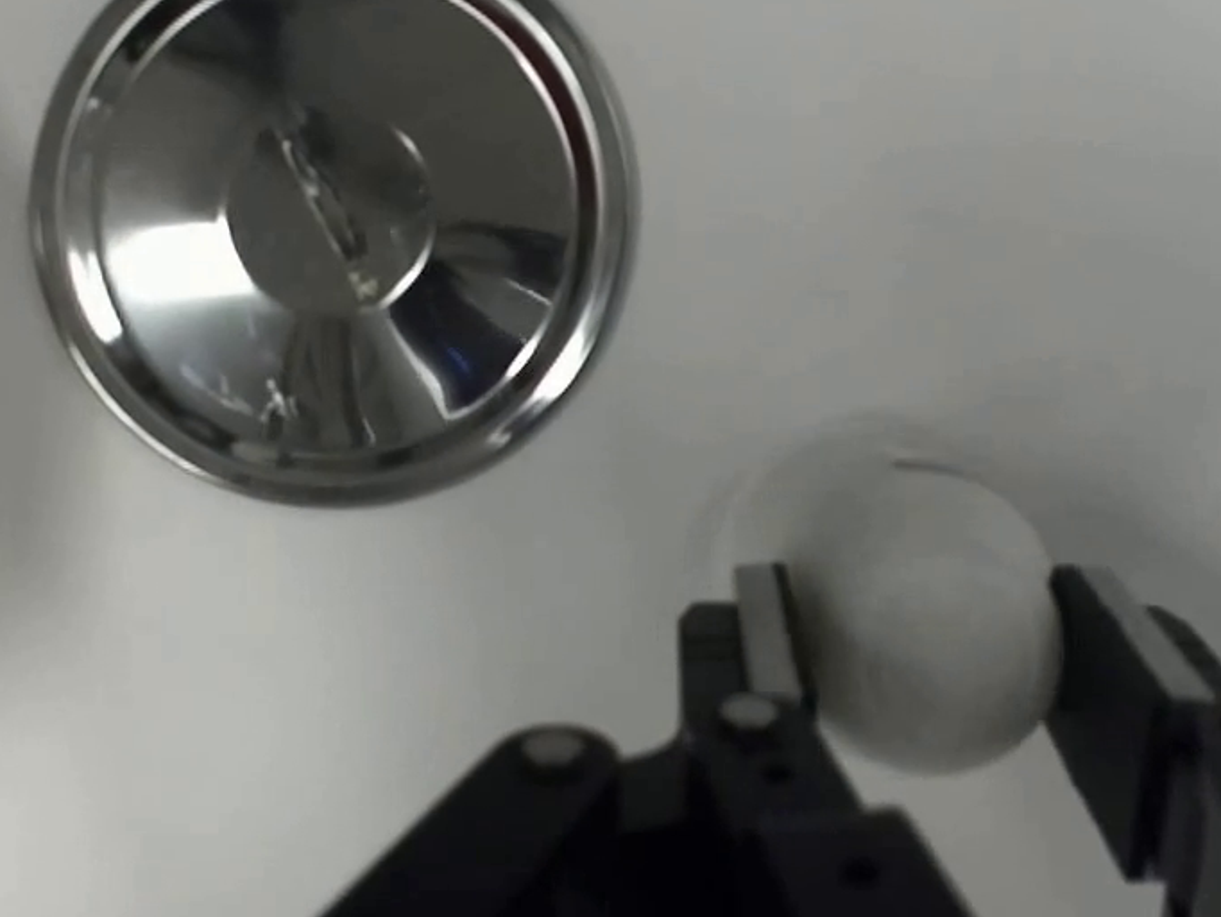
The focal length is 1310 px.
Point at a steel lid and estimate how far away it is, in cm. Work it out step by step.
Pixel: (330, 171)
Edges: (51, 112), (615, 300)
Span in the image = √((615 - 51)² + (300 - 112)²) = 595 px
Actual span ≈ 9.9 cm
Distance = focal length · actual span / span in the image = 1310 · 9.9 / 595 = 21.8 cm
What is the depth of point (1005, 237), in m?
0.221
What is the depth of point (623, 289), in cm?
22.3
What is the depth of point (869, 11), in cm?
21.9
